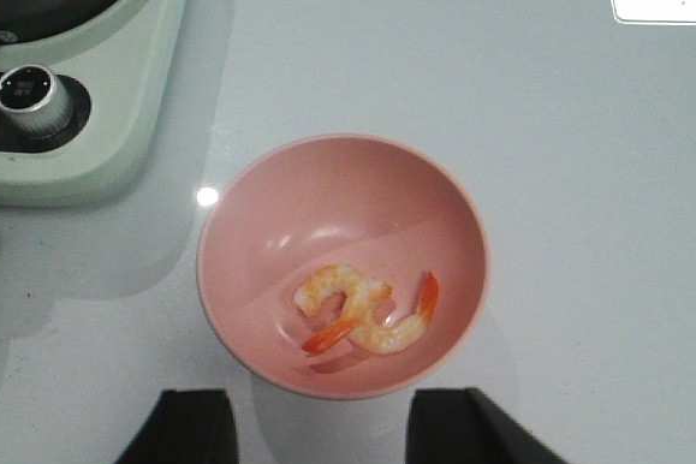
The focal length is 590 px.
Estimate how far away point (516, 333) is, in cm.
31.2
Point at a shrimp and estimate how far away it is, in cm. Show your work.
Position in the image: (379, 339)
Opposite edges: (365, 348), (438, 295)
Size in the image = √((438 − 365)² + (348 − 295)²) = 90 px
Physical size ≈ 4.5 cm
Distance from the camera = focal length × physical size ÷ size in the image = 590 × 4.5 ÷ 90 = 29.5 cm
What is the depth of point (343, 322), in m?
0.296
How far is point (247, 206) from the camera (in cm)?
29.8
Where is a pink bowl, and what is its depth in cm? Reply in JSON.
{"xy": [337, 198], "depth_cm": 31.8}
